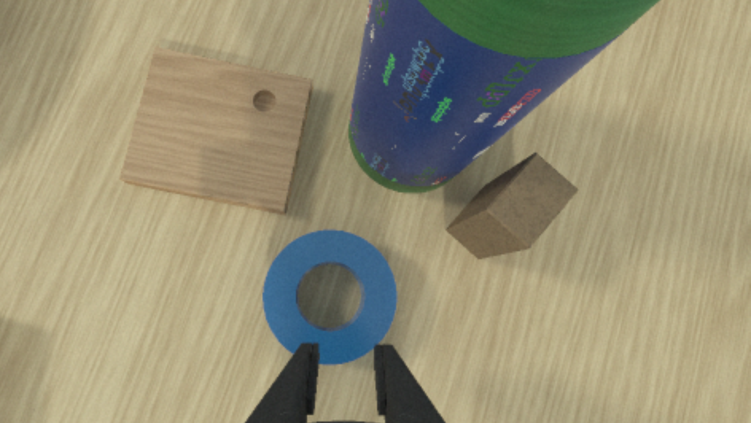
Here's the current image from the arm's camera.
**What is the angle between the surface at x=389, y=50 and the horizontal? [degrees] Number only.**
90

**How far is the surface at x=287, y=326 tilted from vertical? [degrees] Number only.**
90

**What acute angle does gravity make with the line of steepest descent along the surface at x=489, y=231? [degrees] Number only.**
0

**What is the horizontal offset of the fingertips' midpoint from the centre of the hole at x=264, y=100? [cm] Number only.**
12.3

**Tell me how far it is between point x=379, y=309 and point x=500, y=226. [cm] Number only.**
6.4

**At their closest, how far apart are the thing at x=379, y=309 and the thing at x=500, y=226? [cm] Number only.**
3.8

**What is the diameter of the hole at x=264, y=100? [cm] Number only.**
1.2

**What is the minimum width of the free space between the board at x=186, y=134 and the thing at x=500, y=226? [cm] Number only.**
8.3

